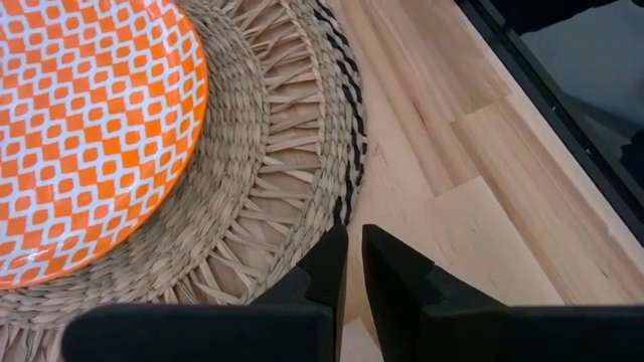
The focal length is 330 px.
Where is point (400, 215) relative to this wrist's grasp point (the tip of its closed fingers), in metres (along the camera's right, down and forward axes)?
(0.034, -0.001, 0.080)

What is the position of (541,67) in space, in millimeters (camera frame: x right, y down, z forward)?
(140, -75, 207)

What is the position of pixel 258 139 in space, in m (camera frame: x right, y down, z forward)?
(-0.042, -0.028, 0.205)

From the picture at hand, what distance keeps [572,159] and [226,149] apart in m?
0.208

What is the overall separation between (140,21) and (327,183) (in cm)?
17.5

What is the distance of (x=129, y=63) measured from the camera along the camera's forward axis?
0.220 metres

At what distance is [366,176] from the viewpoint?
0.197m

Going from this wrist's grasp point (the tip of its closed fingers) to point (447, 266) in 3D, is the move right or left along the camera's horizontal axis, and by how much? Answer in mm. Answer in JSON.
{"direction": "right", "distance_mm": 58}

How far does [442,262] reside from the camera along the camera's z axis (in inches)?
7.10

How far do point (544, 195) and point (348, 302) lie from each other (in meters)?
0.127

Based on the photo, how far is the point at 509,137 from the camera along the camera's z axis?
0.646 ft

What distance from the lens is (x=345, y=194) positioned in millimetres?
190

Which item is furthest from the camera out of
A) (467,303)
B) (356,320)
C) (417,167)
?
(417,167)

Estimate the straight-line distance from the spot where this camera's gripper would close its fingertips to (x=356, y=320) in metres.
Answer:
0.081

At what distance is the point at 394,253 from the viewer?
0.082m

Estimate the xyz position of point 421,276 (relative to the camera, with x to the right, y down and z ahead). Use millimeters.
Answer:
(21, 20, 70)

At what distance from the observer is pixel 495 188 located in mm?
189

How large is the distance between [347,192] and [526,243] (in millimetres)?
103

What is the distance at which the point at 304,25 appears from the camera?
0.741ft

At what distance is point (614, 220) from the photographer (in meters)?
0.178

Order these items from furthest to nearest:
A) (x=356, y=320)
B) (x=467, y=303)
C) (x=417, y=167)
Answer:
(x=417, y=167) → (x=356, y=320) → (x=467, y=303)

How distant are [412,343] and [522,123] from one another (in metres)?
0.185

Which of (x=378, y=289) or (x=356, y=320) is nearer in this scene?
(x=378, y=289)

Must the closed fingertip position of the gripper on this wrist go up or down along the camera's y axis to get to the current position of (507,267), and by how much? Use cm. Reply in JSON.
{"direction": "down", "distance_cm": 2.7}

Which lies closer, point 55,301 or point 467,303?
point 467,303

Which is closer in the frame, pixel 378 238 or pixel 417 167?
pixel 378 238

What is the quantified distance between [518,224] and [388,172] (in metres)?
0.078
